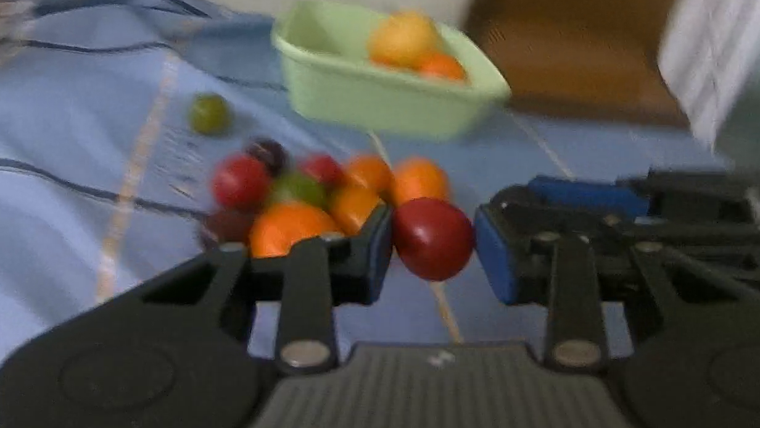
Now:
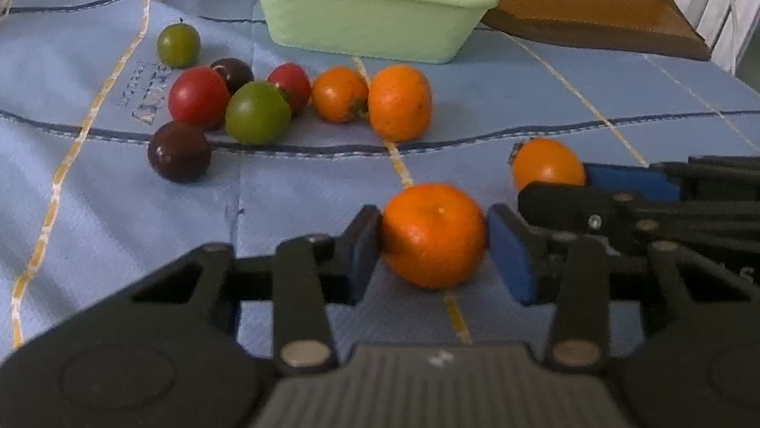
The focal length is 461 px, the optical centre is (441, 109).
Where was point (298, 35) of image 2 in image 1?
[320, 109]
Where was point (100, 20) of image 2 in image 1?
[122, 71]
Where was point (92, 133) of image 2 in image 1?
[135, 203]
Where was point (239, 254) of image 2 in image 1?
hidden
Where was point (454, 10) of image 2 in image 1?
[467, 102]
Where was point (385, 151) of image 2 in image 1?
hidden
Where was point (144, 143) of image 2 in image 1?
[187, 218]
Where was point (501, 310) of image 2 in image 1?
hidden
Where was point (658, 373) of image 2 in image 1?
on the gripper
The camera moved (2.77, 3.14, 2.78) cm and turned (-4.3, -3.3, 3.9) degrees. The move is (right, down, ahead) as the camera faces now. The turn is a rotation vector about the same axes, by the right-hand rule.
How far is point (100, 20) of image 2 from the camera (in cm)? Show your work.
In image 1: (122, 71)
Lens distortion: too large to triangulate
Depth by eye: about 26.6 cm
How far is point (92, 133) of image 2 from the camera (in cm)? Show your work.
In image 1: (135, 203)
Lens distortion: too large to triangulate
Depth by eye: about 17.5 cm
